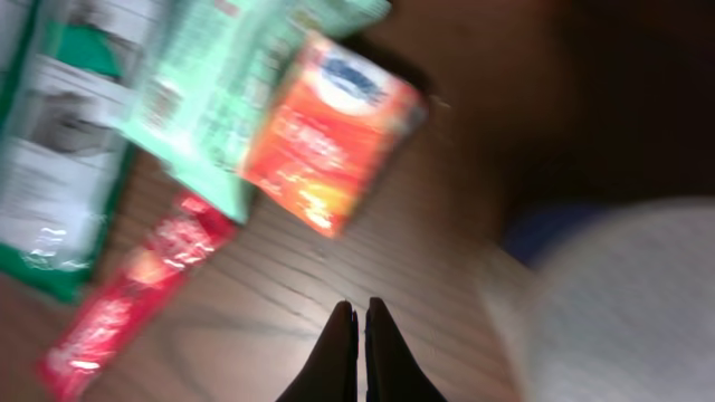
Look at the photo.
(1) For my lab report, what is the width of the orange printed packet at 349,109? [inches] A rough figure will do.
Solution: 2
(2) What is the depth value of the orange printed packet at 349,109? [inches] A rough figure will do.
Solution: 6
